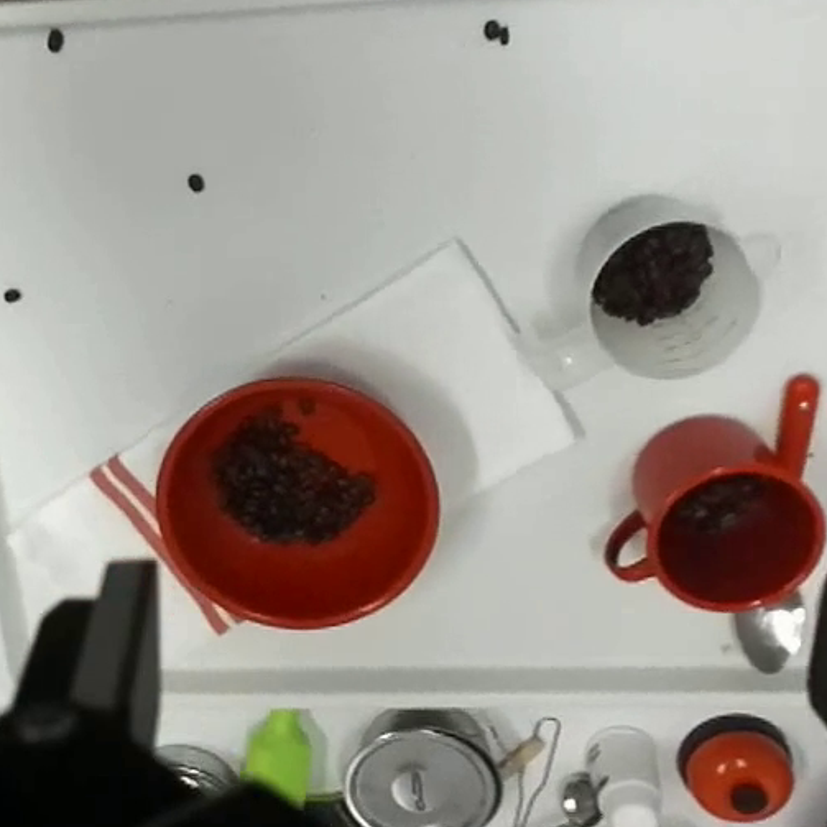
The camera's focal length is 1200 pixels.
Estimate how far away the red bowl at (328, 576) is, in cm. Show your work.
True size ≈ 16.8 cm
Opposite edges: (153, 504), (439, 504)
Size in the image = 439 - 153 = 286 px
Depth = focal length * true size / size in the image = 1200 * 16.8 / 286 = 70.5 cm
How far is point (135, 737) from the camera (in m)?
0.120
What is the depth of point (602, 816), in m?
0.821
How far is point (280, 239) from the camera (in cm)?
69.4
